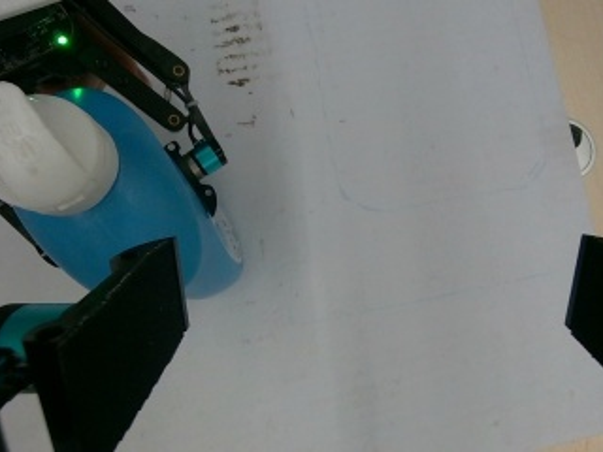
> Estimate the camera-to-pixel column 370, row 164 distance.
320 mm
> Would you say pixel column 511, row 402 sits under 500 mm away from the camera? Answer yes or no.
Yes
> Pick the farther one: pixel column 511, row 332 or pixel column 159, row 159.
Pixel column 511, row 332
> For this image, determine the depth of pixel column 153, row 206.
148 mm
